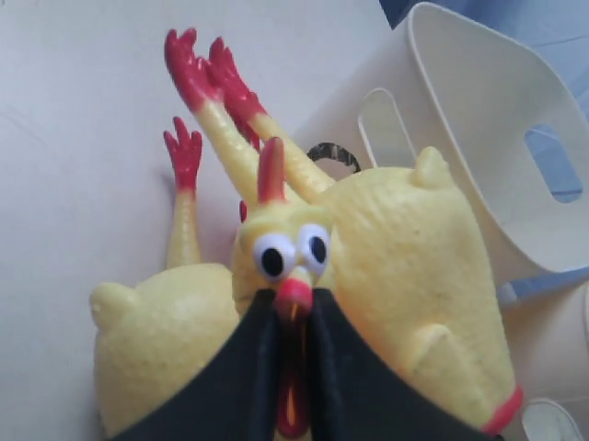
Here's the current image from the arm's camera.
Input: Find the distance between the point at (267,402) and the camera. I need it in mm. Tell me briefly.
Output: The depth is 72 mm.
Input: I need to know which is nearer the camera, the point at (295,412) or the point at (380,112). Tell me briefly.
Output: That would be the point at (295,412).
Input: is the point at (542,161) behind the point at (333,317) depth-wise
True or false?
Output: true
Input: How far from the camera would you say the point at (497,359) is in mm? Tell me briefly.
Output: The point at (497,359) sits about 187 mm away.
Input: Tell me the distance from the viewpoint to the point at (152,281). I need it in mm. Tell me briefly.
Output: I'd estimate 185 mm.
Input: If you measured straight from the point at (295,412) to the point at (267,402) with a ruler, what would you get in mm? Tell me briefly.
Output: Looks like 36 mm.
